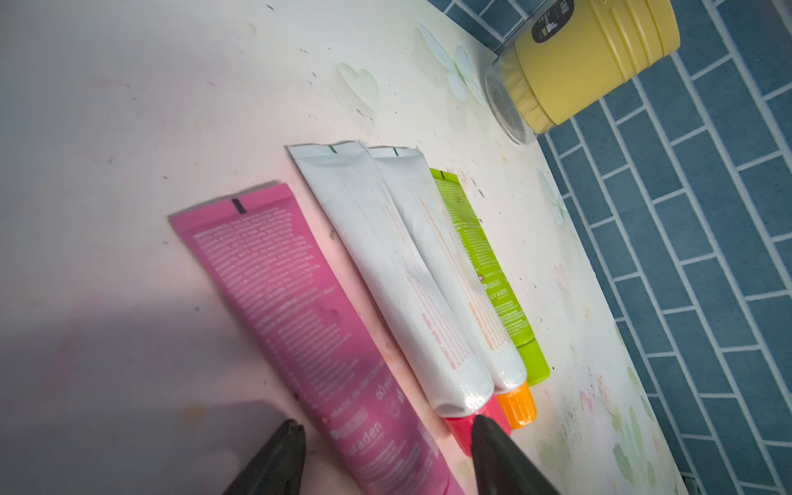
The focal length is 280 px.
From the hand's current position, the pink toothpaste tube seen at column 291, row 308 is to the left.
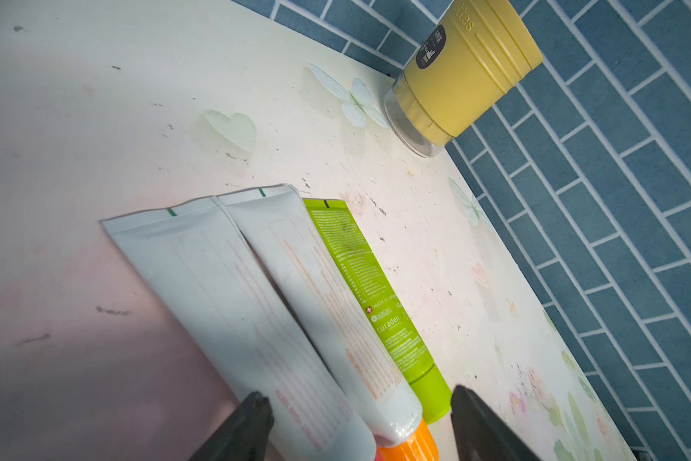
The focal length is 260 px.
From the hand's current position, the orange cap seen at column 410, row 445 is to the right.
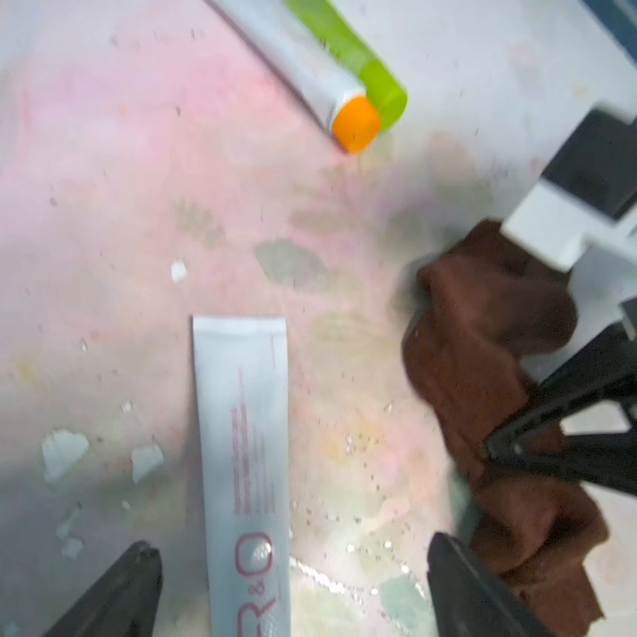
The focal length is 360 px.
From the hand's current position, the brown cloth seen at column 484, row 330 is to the right.
